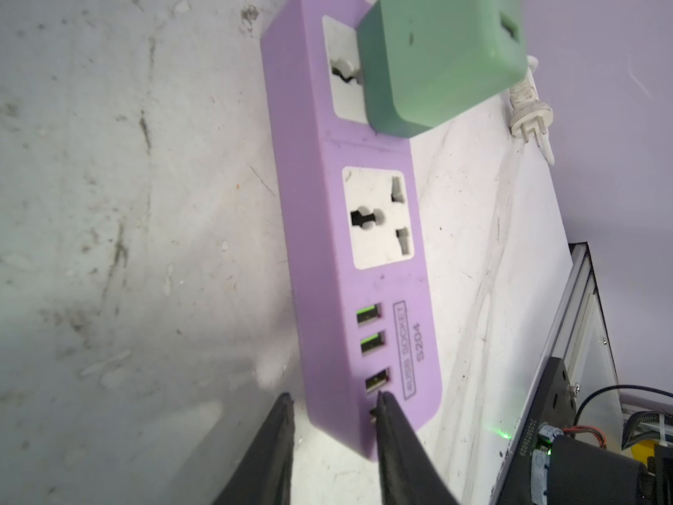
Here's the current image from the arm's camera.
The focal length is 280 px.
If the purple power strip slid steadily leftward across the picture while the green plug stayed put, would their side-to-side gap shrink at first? No
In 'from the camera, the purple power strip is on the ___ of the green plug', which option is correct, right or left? Left
